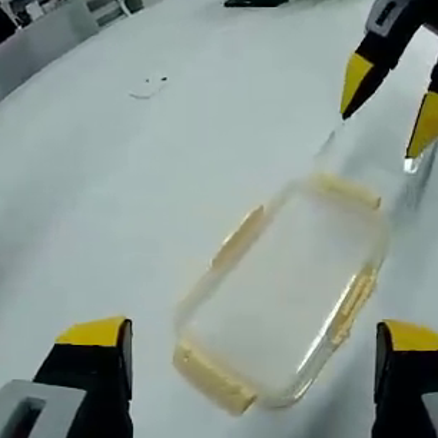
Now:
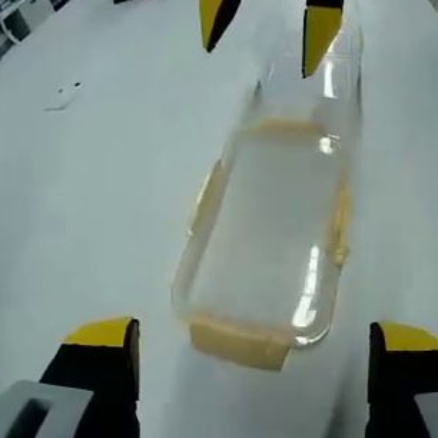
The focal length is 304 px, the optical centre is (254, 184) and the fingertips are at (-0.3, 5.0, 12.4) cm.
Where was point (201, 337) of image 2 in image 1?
[183, 360]
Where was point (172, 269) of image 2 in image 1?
[185, 290]
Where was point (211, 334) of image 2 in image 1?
[192, 361]
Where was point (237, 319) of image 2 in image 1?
[218, 359]
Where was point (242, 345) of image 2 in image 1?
[216, 383]
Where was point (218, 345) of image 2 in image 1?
[196, 373]
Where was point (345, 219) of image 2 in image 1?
[358, 303]
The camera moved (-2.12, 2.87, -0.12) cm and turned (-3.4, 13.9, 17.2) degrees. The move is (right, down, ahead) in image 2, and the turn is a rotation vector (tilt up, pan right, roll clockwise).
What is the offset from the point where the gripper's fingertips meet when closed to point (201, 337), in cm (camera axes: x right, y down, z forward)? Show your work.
Same point in image 1: (183, 360)
Lens distortion: too large to triangulate
Depth by eye ≈ 17.7 cm
Right of the camera ≈ -3.5 cm
Down from the camera ≈ 9.8 cm
From the fingertips = (right, down, depth) − fingertips = (-3.5, 9.8, 17.7) − (-0.3, 5.0, 12.4) = (-3.2, 4.8, 5.3) cm
Between the fingers? no
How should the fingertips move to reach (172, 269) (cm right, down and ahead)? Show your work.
Same point in image 1: (185, 290)
Lens distortion: too large to triangulate
Depth by eye ≈ 21.5 cm
Right of the camera ≈ -6.1 cm
Down from the camera ≈ 6.3 cm
From the fingertips = (right, down, depth) − fingertips = (-6.1, 6.3, 21.5) − (-0.3, 5.0, 12.4) = (-5.8, 1.3, 9.1) cm
Between the fingers? no
